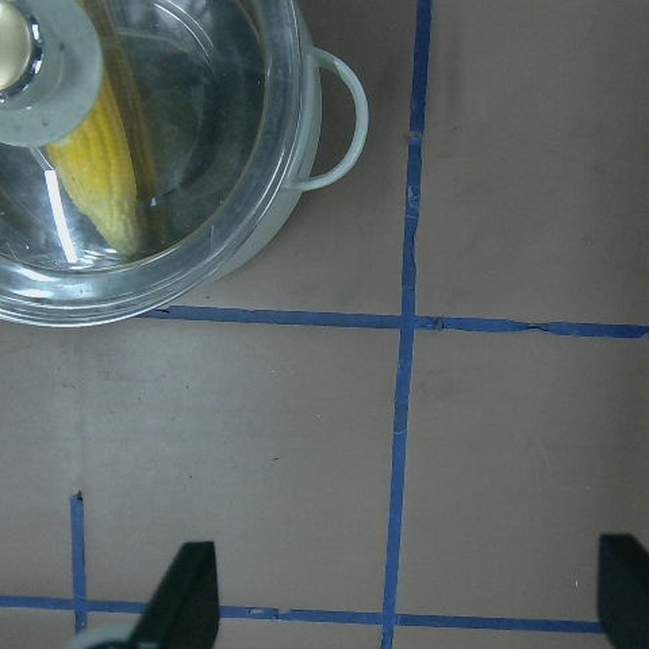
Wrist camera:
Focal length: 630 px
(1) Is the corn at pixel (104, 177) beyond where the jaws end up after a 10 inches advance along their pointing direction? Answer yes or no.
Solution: no
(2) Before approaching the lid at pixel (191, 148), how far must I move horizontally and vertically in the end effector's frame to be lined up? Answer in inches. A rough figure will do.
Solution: Go 5 inches left and 6 inches up.
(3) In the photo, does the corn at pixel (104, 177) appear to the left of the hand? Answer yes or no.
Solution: yes
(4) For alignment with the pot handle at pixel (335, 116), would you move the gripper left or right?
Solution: left
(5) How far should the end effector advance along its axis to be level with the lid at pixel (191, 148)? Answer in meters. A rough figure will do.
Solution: Around 0.26 meters to go.
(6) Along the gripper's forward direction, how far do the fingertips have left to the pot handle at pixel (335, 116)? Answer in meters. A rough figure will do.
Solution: Approximately 0.30 meters.
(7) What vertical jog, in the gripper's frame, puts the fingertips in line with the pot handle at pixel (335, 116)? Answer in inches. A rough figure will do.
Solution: Move the gripper 7 inches up.
